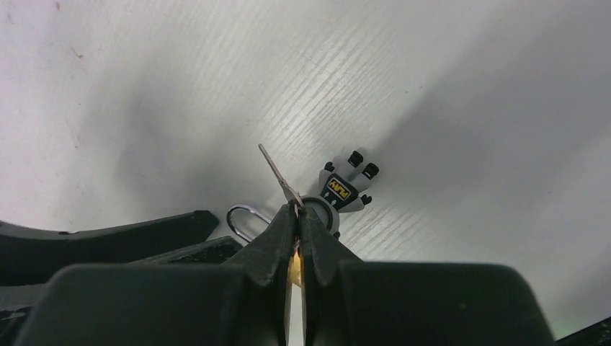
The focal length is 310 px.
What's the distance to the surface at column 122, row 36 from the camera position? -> roughly 185 millimeters
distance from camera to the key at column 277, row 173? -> roughly 178 millimeters
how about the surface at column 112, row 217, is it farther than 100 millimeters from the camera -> yes
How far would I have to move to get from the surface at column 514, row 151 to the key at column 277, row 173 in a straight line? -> roughly 117 millimeters
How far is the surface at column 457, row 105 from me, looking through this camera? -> roughly 141 millimeters
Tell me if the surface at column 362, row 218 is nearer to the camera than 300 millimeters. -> yes
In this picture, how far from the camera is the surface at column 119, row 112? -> roughly 203 millimeters
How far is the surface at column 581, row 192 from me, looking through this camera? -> roughly 137 millimeters
